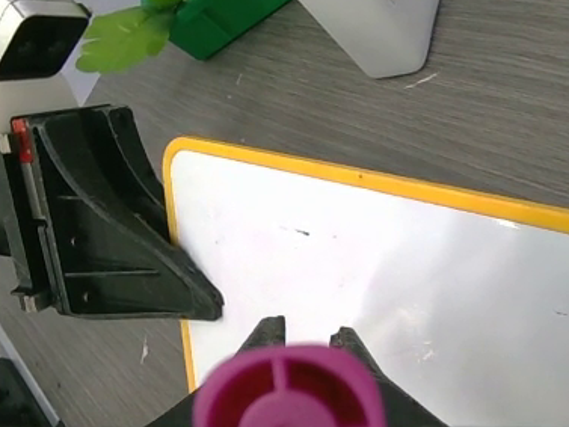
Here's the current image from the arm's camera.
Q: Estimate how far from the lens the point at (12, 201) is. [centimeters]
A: 28.9 cm.
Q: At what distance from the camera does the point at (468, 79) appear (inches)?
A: 14.7 in.
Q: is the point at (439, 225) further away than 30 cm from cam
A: No.
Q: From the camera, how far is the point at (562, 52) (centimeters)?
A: 33.9 cm.
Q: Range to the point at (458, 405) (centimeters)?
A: 19.4 cm.
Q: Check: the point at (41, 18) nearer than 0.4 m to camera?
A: Yes.
